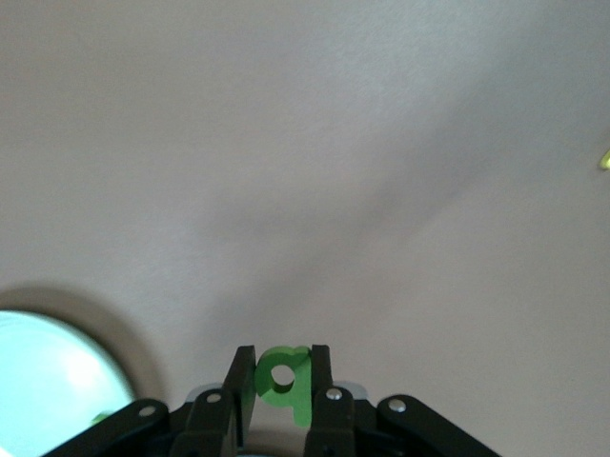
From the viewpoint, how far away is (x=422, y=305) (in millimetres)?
284

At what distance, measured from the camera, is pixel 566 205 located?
261 millimetres

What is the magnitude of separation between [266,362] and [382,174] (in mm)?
164

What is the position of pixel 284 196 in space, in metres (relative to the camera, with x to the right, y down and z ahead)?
(-0.017, -0.025, 0.272)

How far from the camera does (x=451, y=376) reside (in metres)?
0.296

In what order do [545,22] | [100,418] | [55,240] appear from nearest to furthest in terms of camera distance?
[545,22] < [55,240] < [100,418]

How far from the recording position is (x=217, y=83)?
0.841 feet

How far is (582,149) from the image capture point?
0.827 ft

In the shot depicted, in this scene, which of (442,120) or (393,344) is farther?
(393,344)

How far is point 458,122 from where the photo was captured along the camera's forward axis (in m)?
0.253

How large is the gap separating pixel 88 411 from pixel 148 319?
105mm

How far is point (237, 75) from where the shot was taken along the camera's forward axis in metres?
0.254

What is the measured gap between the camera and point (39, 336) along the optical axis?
29.9cm

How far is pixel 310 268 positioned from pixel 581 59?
0.758ft

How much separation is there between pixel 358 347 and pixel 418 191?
0.132m

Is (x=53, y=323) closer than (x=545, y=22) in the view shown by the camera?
No

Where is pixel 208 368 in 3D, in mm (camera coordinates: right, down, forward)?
(-83, 117, 308)
